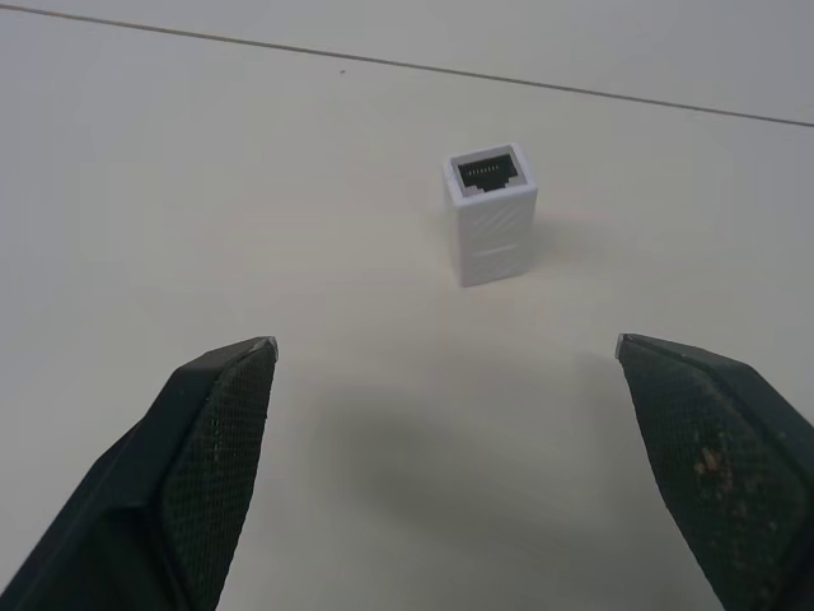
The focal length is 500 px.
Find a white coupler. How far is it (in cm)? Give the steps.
Pixel: (491, 213)
Edge pixels: (453, 219), (534, 210)
Apparent span = sqrt((534 - 453)^2 + (219 - 210)^2) = 81 px
True span ≈ 2.1 cm
Distance = focal length * true span / apparent span = 500 * 2.1 / 81 = 13.0 cm
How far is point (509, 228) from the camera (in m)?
0.131
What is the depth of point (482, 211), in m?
0.124
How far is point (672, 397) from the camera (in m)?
0.081
